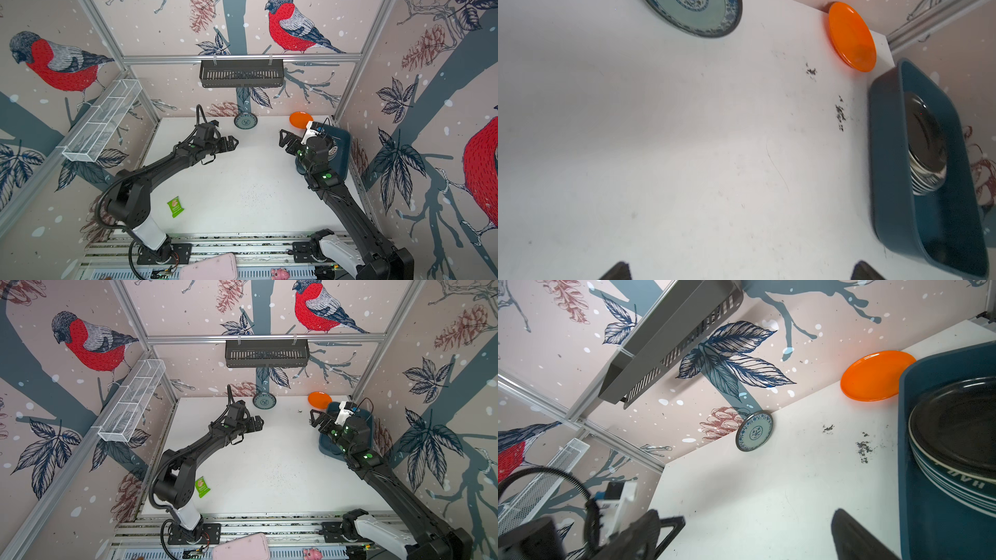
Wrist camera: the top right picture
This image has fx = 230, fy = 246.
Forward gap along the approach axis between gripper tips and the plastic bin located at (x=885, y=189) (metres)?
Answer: 0.239 metres.
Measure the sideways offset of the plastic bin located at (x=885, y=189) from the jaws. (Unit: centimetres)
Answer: Roughly 24.2 centimetres to the right for the plastic bin located at (x=885, y=189).
